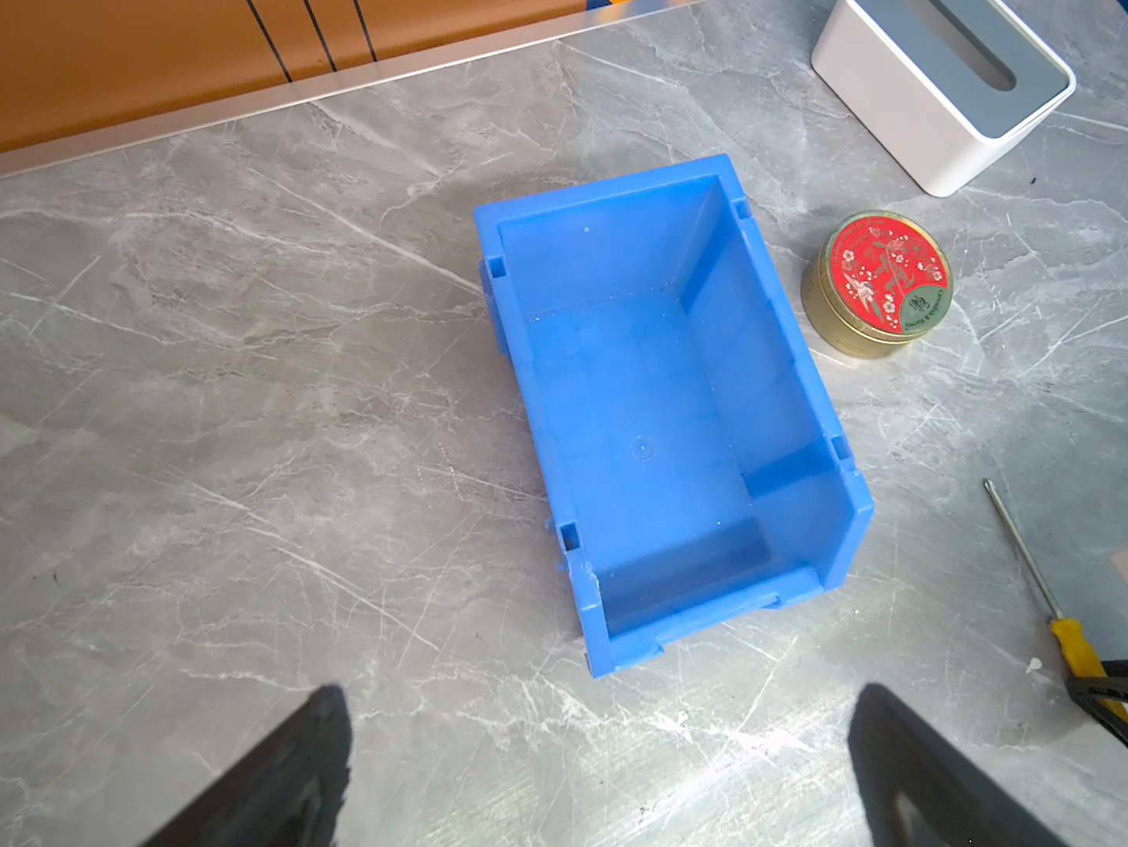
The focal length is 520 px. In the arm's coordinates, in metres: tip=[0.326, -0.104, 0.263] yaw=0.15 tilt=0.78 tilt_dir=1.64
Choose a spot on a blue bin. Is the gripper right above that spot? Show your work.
Blue bin: pixel (708, 491)
Going straight down, the gripper lands at: (567, 634)
Gap right in the picture ≈ 0.097 m
Gap up in the picture ≈ 0.086 m
Picture right, in the arm's axes = (cos(yaw), sin(yaw)) = (cos(0.15), sin(0.15)) = (0.989, 0.149)
Picture up, in the arm's axes = (-sin(yaw), cos(yaw)) = (-0.149, 0.989)
Move = gap right · picture right + gap up · picture up = 0.097 · (0.989, 0.149) + 0.086 · (-0.149, 0.989) = (0.083, 0.100) m
New position = tip + move = (0.326, -0.104) + (0.083, 0.100) = (0.409, -0.004) m
Distance to move = √(0.083² + 0.100²) = 0.130 m
Lined up (within 0.02 m)? 0.130 ≥ 0.02, so no
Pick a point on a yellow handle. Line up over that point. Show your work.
Yellow handle: pixel (1079, 652)
Going straight down, the gripper lands at: (567, 634)
Gap right in the picture ≈ 0.343 m
Gap up in the picture ≈ -0.013 m
Picture right, in the arm's axes = (cos(yaw), sin(yaw)) = (cos(0.15), sin(0.15)) = (0.989, 0.149)
Picture up, in the arm's axes = (-sin(yaw), cos(yaw)) = (-0.149, 0.989)
Move = gap right · picture right + gap up · picture up = 0.343 · (0.989, 0.149) + (-0.013) · (-0.149, 0.989) = (0.341, 0.038) m
New position = tip + move = (0.326, -0.104) + (0.341, 0.038) = (0.667, -0.066) m
Distance to move = √(0.341² + 0.038²) = 0.343 m
Lined up to begin with (within 0.02 m)? 0.343 ≥ 0.02, so no
